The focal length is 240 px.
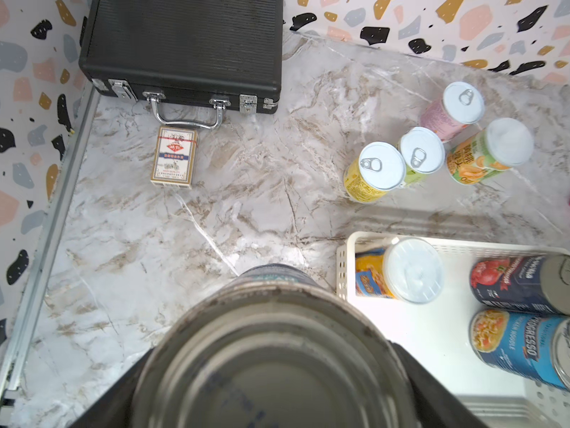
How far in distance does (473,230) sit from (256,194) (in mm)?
393

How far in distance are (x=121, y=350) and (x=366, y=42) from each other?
0.682m

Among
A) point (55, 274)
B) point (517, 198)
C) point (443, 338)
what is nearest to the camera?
point (55, 274)

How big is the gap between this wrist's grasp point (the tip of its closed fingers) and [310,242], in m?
0.303

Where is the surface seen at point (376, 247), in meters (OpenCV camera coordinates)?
(0.108, 0.038, 0.292)

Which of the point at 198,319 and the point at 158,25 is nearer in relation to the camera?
the point at 198,319

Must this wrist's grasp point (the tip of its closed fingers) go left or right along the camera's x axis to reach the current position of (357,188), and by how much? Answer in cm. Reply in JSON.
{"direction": "right", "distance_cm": 12.0}

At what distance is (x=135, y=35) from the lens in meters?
0.360

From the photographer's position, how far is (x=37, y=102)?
0.355 metres

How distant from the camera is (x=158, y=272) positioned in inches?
13.66

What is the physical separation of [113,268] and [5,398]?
0.664 ft

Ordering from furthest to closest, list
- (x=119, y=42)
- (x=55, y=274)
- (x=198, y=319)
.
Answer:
(x=119, y=42), (x=55, y=274), (x=198, y=319)

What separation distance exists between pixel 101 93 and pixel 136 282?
0.950ft

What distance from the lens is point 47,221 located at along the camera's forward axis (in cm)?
37.3

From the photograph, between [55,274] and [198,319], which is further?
[55,274]

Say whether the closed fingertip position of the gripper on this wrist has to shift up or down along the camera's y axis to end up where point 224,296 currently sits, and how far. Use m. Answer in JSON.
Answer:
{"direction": "up", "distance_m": 0.032}

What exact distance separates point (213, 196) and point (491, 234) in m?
0.495

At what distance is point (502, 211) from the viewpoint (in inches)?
18.25

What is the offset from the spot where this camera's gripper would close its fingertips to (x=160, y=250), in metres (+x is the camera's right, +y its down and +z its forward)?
(-0.185, -0.001, 0.261)

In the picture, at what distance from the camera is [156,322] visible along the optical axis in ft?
1.088

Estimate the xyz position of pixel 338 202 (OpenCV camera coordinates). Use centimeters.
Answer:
(9.1, -1.7, 41.6)

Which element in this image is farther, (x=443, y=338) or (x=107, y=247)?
(x=443, y=338)

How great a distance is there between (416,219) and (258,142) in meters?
0.305

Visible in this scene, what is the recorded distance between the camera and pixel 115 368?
1.020ft

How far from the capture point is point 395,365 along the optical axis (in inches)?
2.71

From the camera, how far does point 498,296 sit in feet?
1.212

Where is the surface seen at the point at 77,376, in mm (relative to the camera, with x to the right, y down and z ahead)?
(-279, 203, 302)
